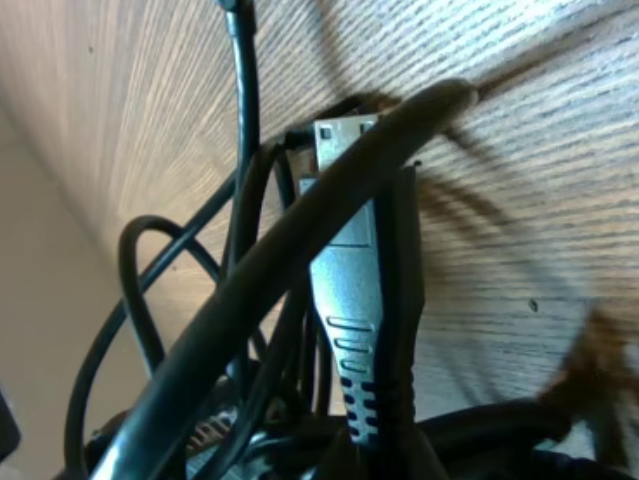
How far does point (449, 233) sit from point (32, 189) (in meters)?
0.77

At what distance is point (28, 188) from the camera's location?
0.79 metres

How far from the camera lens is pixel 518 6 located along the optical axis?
3.70 inches

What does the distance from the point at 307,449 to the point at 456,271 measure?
0.07 metres

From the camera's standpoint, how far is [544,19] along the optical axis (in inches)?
3.60

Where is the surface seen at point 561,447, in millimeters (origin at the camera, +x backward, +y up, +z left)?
(-159, -62, -72)

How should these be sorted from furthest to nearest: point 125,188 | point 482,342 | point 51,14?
point 125,188
point 51,14
point 482,342

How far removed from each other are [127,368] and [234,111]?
684 millimetres

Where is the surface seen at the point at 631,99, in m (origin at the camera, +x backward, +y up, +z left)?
(-0.086, 0.023, -0.051)

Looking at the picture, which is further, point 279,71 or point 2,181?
point 2,181

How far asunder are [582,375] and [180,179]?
0.782ft

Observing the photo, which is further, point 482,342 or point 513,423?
point 482,342

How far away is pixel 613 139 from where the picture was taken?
0.304ft

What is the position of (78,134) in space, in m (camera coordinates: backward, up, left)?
(-0.464, 0.083, 0.186)

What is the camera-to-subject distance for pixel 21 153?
0.79 m

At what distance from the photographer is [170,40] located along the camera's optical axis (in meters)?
0.22

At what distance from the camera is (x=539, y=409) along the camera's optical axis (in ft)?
0.47

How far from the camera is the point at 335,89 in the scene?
0.15 m

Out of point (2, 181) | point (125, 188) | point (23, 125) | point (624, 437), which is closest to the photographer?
point (624, 437)

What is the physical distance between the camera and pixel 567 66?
93 mm

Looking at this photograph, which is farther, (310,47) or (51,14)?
(51,14)

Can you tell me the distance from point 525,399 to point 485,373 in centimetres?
1.5

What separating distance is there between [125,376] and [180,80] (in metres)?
0.66
